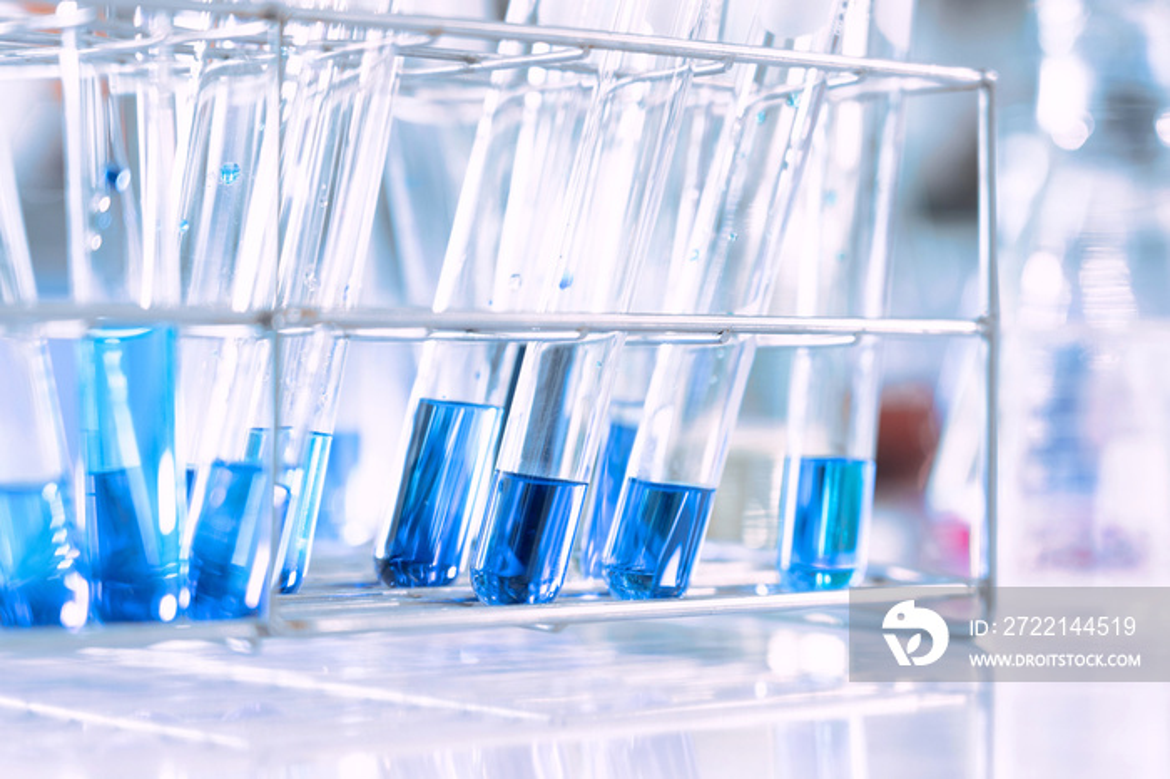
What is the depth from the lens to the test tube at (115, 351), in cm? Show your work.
Edges: (89, 34), (104, 623)
Real span across the line of sight ≈ 9.0 cm
Span in pixels = √((104 - 89)² + (623 - 34)²) = 589 px
Focal length ≈ 3120 px
Distance = focal length · real span / span in pixels = 3120 · 9.0 / 589 = 47.7 cm
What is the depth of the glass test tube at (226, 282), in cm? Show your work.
Edges: (230, 59), (219, 620)
Real span across the line of sight ≈ 8.9 cm
Span in pixels = √((230 - 219)² + (620 - 59)²) = 561 px
Distance = focal length · real span / span in pixels = 3120 · 8.9 / 561 = 49.5 cm
